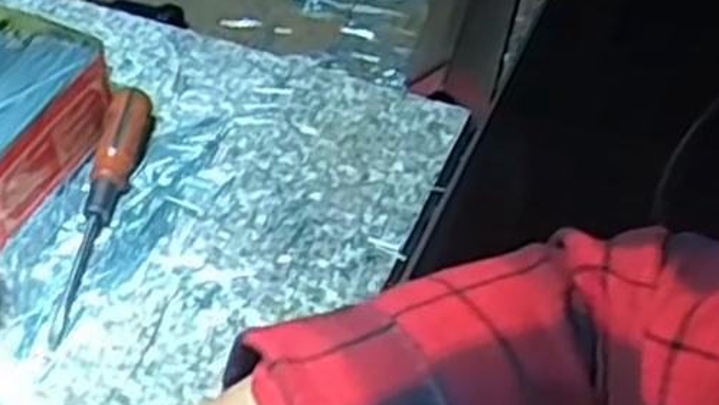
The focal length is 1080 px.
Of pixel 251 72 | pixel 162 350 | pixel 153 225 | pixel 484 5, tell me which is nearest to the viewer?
pixel 162 350

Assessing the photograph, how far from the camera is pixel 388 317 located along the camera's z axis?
346 millimetres

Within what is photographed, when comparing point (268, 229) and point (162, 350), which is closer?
point (162, 350)

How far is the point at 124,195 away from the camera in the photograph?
1.814 feet

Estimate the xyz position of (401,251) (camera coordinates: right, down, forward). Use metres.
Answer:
(0.021, 0.024, 0.536)

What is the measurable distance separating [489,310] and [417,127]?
256mm

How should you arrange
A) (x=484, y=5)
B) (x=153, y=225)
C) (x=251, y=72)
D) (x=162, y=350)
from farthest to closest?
(x=484, y=5)
(x=251, y=72)
(x=153, y=225)
(x=162, y=350)

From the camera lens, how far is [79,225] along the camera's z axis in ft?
1.772

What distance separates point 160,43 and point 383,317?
1.161 ft

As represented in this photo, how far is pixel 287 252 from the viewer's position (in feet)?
1.753

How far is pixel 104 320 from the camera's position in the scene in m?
0.505

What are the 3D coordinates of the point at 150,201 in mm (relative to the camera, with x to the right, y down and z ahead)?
(-108, -1, 553)

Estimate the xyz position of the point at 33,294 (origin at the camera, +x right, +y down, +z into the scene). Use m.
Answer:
(-0.156, 0.044, 0.514)

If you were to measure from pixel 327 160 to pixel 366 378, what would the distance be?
0.266 meters

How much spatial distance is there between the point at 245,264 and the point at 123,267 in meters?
0.060

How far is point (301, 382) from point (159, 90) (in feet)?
1.112

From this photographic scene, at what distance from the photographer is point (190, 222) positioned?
1.793 ft

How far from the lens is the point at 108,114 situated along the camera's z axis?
57.1 cm

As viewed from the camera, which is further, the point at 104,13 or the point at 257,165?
the point at 104,13

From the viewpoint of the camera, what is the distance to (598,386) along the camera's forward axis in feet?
1.180

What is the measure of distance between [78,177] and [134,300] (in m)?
0.089

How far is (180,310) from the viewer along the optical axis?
0.509 metres

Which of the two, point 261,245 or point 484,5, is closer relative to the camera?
point 261,245
